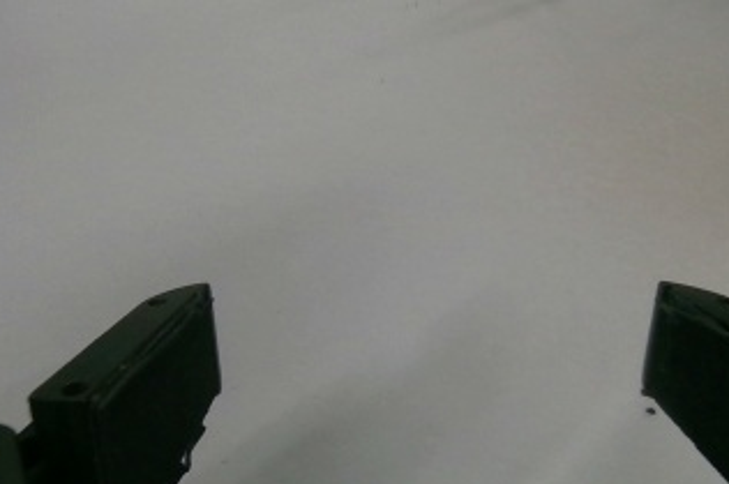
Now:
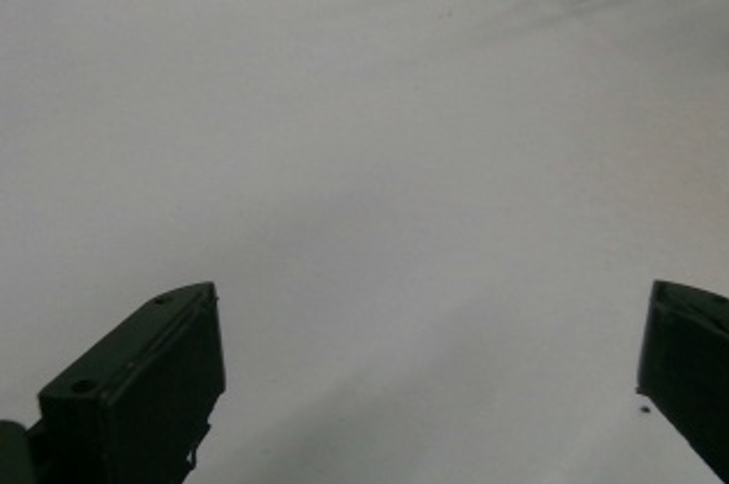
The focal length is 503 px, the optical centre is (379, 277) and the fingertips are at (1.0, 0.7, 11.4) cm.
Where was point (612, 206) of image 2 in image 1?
[584, 197]
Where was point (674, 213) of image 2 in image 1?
[645, 202]
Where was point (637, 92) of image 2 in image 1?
[607, 80]
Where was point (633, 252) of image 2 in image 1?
[606, 244]
